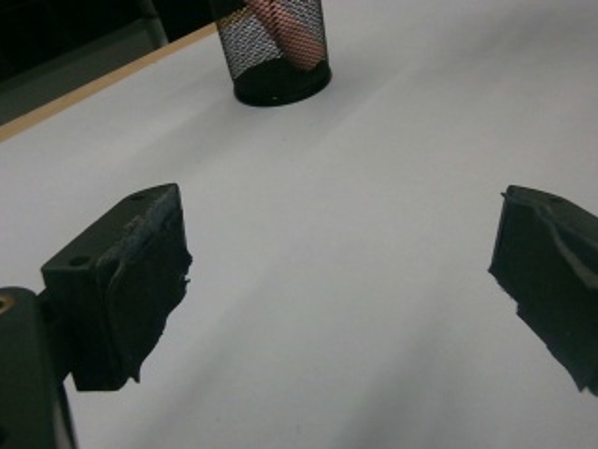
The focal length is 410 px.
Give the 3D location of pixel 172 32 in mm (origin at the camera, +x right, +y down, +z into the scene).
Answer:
(-551, -840, 1780)

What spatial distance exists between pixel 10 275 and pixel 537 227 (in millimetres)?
249

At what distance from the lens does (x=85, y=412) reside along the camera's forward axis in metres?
0.155

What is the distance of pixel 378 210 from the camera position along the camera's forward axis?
21.0 cm

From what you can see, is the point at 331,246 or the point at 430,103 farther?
the point at 430,103

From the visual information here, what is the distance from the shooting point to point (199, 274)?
0.199 m

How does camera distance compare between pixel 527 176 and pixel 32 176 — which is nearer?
pixel 527 176

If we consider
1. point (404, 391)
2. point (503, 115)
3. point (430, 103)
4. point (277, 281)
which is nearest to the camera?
point (404, 391)

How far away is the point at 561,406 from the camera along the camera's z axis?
0.126m

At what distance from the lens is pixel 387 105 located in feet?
0.941

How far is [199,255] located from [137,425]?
0.084 m

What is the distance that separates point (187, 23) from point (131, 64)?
150.5 cm

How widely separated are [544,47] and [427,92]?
0.114 m

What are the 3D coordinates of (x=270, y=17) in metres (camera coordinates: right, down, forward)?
(-0.019, -0.140, 0.273)

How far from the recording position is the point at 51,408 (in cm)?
5.0

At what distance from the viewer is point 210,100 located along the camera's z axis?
0.344 m

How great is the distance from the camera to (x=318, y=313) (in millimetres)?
170

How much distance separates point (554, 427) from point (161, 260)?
4.99 inches

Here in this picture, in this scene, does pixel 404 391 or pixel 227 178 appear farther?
pixel 227 178

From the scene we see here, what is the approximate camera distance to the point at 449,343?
149 millimetres

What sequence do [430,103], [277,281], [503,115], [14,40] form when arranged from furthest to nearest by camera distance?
[14,40] → [430,103] → [503,115] → [277,281]

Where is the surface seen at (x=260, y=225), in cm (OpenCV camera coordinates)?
(-2.0, 0.0, 21.7)

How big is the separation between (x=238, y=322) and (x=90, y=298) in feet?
0.355
